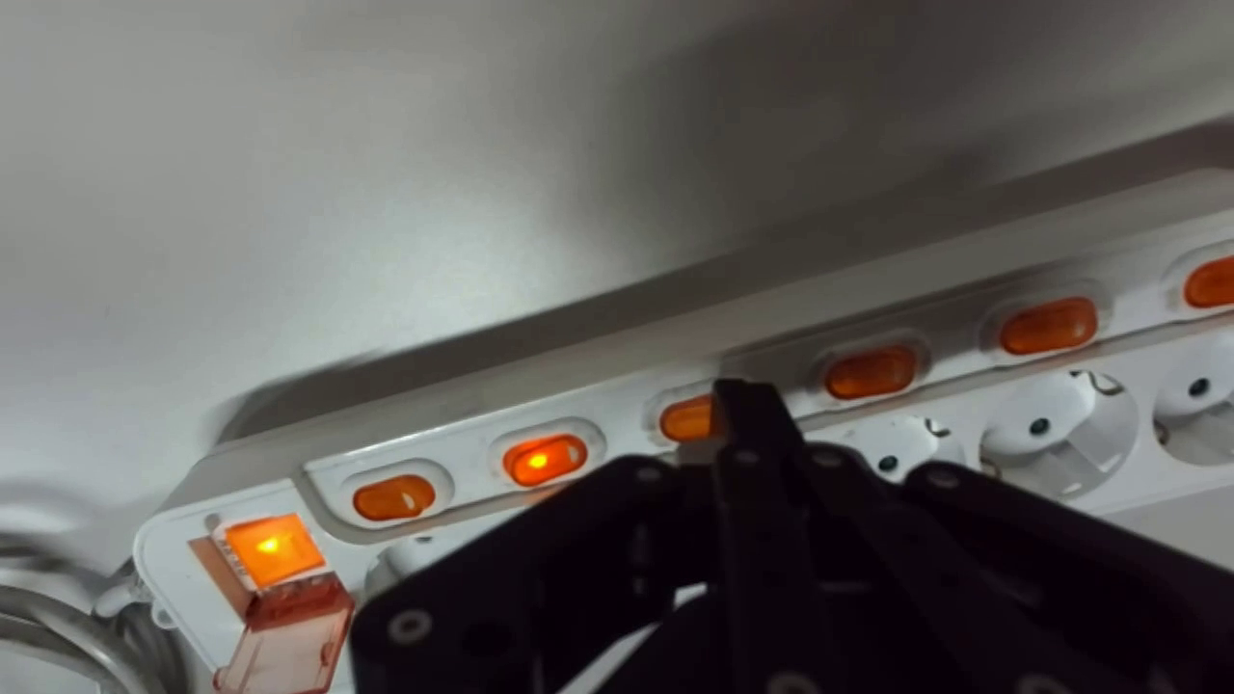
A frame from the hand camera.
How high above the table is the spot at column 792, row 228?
Around 0.0 centimetres.
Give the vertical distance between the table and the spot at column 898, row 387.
Around 3.7 centimetres.
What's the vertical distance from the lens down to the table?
Around 18.8 centimetres.
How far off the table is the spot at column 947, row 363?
Around 3.5 centimetres.
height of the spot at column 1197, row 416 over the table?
Around 2.5 centimetres.
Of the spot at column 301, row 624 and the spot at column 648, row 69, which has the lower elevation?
The spot at column 648, row 69.
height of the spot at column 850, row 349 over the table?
Around 3.6 centimetres.
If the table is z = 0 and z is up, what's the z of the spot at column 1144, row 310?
Around 3.6 centimetres.
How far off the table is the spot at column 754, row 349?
Around 3.5 centimetres.
